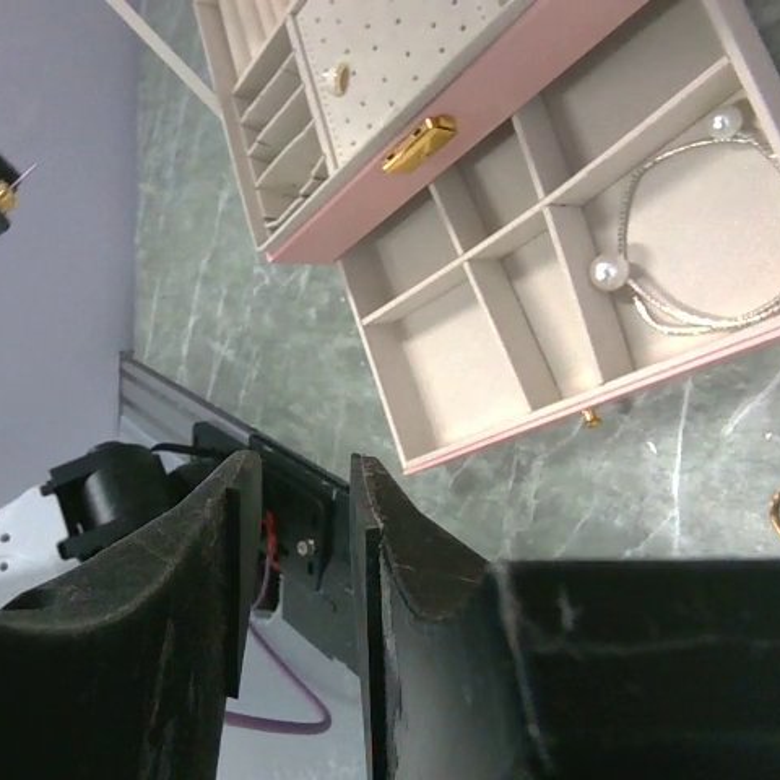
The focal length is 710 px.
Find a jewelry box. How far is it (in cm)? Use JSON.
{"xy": [574, 215], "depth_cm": 29.4}
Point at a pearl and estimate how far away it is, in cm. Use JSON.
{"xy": [608, 267], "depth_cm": 28.1}
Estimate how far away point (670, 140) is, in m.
0.269
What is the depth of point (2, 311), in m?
0.687
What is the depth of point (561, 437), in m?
0.330
